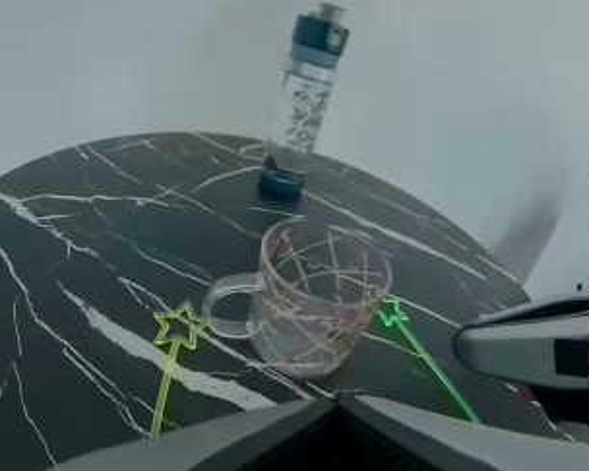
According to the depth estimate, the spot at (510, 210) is 93.1 centimetres from the camera.
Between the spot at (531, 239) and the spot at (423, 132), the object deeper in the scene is the spot at (531, 239).
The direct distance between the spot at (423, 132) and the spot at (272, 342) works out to 76.5 centimetres.
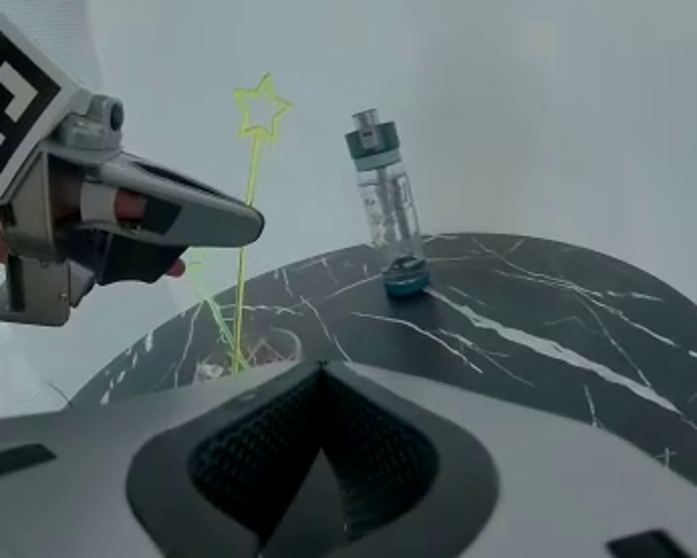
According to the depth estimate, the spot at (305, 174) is 80.7 centimetres from the camera.
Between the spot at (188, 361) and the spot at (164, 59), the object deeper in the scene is the spot at (164, 59).
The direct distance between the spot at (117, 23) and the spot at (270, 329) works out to 145.2 centimetres.
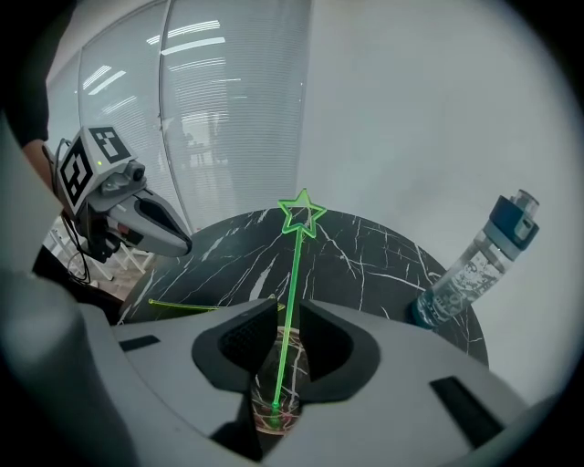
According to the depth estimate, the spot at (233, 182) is 111.0 centimetres from the camera.
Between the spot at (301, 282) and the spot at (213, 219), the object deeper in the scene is the spot at (213, 219).
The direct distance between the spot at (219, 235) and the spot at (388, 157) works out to 71.6 centimetres.
